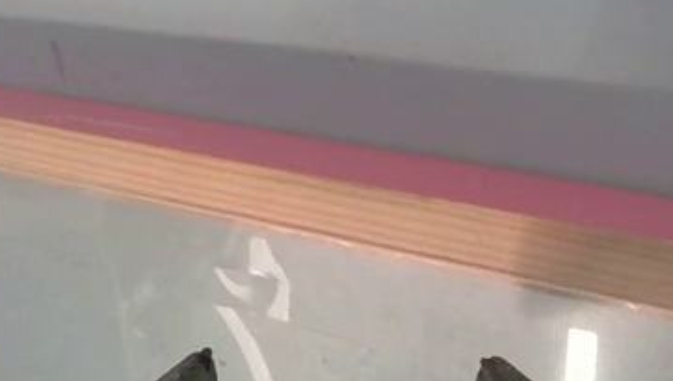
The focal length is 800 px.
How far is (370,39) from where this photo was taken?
0.169 metres

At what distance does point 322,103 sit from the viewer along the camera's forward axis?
17.9 centimetres

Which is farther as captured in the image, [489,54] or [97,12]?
[97,12]

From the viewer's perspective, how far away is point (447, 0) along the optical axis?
16.0cm

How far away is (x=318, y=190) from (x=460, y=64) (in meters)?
0.038

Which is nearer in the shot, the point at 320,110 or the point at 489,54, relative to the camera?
the point at 489,54

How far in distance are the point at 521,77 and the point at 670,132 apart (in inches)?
1.17

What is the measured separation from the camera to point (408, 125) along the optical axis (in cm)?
17.3

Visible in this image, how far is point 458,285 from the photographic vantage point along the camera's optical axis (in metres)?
0.181

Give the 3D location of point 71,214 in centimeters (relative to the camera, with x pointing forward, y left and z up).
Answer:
(22.6, 7.4, -0.7)

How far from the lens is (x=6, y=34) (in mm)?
212

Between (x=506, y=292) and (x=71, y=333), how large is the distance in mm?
140

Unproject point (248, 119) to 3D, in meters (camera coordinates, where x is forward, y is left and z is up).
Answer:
(0.190, 0.020, 0.016)

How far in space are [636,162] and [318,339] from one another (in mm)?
90

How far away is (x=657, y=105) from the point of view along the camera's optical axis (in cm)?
14.9

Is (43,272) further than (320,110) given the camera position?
Yes

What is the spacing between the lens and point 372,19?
16.8 centimetres

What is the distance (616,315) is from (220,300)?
10.2cm

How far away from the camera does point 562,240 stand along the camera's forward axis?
0.149 metres

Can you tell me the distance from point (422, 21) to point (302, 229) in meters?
0.050

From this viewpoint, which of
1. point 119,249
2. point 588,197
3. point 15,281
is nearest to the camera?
point 588,197

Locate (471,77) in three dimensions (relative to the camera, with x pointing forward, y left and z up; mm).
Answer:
(163, -27, 22)

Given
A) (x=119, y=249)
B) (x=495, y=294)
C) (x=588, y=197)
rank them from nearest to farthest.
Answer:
(x=588, y=197), (x=495, y=294), (x=119, y=249)
